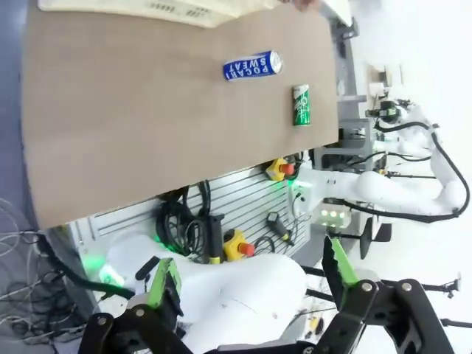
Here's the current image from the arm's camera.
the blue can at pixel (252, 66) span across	46 mm
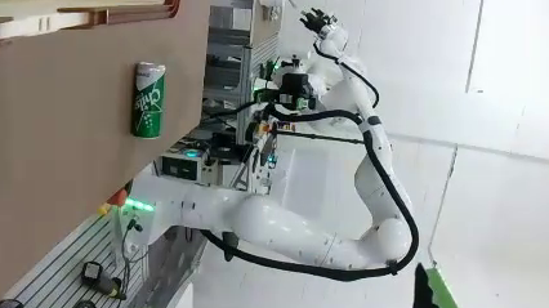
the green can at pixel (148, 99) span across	56 mm
